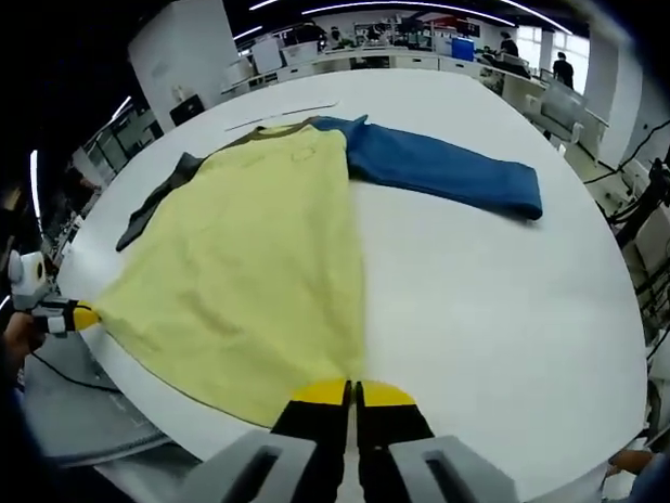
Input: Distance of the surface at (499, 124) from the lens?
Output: 29.7 centimetres
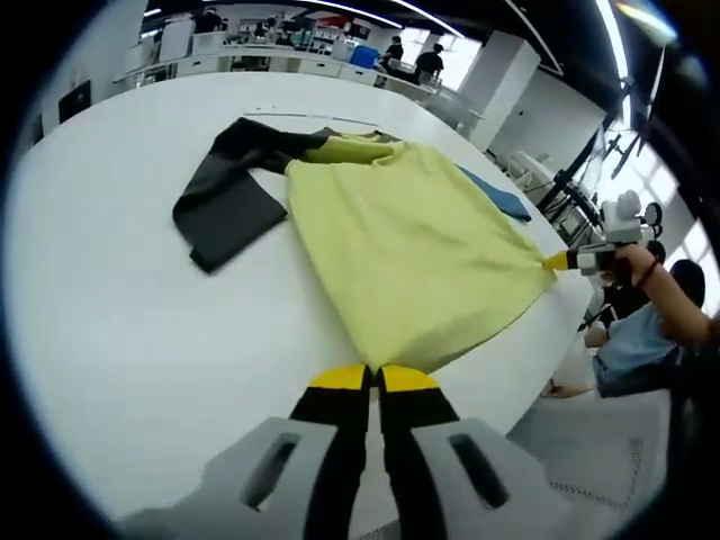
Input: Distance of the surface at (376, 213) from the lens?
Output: 23.3 centimetres
